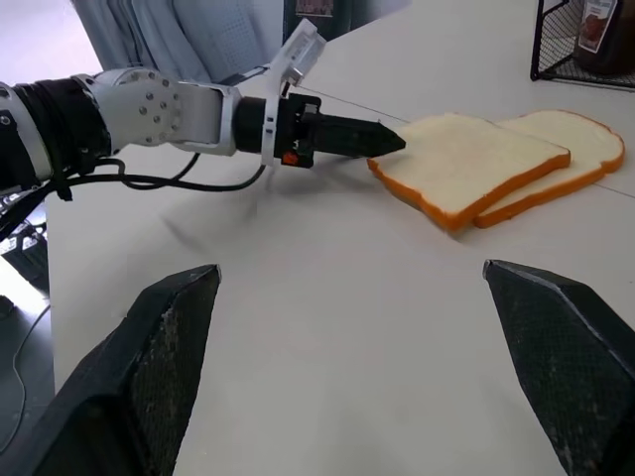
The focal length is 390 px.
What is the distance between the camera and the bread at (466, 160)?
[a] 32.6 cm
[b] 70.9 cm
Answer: a
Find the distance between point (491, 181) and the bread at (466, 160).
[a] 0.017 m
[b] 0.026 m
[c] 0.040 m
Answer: c
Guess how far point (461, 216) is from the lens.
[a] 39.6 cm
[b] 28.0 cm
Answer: b
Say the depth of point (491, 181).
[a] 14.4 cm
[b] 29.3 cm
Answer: b
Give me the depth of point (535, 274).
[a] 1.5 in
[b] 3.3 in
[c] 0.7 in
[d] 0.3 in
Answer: b
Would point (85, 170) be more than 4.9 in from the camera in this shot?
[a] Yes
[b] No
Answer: a
